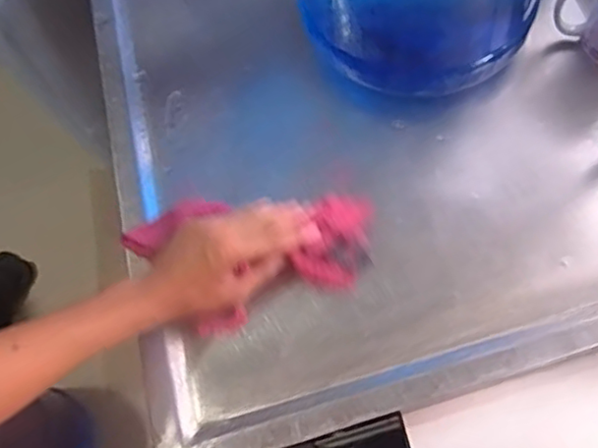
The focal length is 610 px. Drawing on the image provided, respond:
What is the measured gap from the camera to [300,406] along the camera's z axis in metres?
0.55

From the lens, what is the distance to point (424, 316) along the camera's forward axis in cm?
56.7

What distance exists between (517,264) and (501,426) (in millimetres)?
152

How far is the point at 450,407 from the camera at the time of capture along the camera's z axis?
0.57 meters

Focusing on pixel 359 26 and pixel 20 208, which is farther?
pixel 20 208

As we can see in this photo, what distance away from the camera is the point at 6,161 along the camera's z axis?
5.988ft

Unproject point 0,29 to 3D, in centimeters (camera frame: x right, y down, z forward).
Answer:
(-44.5, -29.6, 100.8)

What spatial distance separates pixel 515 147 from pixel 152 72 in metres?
0.42

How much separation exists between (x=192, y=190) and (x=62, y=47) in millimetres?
515

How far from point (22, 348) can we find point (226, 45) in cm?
41.0

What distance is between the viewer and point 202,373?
57.7cm

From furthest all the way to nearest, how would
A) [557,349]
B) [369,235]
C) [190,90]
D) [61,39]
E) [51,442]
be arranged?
[51,442]
[61,39]
[190,90]
[369,235]
[557,349]

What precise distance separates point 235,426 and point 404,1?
0.40 metres

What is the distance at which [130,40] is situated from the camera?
0.75 m

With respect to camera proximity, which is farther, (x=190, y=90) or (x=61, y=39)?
(x=61, y=39)

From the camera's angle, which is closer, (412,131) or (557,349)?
(557,349)

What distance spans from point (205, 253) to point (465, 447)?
292 mm

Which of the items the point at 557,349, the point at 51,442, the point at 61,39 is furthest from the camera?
the point at 51,442

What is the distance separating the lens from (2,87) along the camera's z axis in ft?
6.20

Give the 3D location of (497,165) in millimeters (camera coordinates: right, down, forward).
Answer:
(207, -61, 618)

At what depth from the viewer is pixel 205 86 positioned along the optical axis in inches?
28.25

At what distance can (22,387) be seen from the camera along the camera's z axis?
49.0 centimetres

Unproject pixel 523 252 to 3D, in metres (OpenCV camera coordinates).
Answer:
(0.219, 0.028, 0.574)
